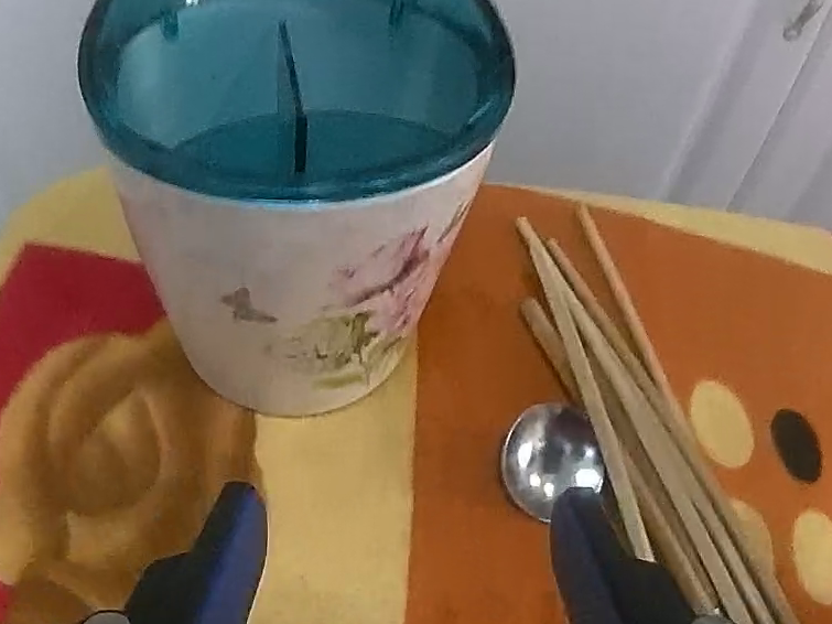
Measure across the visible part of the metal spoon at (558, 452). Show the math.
True span ~ 3.6 cm
Edges: (502, 485), (593, 433)
Span in pixels = sqrt((593 - 502)**2 + (485 - 433)**2) = 105 px
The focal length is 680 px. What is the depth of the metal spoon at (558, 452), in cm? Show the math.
Depth = focal length * true span / span in pixels = 680 * 3.6 / 105 = 23.3 cm
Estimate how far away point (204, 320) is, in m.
0.194
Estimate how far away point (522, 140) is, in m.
0.635
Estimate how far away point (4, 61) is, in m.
0.550
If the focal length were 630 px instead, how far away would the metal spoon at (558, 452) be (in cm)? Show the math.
Depth = focal length * true span / span in pixels = 630 * 3.6 / 105 = 21.6 cm
